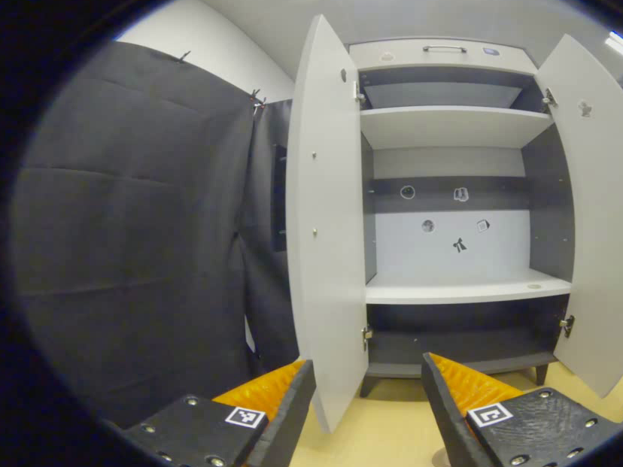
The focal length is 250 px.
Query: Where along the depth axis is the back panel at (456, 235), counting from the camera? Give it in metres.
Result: It's about 0.643 meters away.
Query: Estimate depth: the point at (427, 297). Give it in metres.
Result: It's 0.419 meters away.
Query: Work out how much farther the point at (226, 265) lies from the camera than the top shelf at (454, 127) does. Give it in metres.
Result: Depth difference is 0.543 meters.
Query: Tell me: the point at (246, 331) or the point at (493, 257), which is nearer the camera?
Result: The point at (493, 257) is the nearer one.
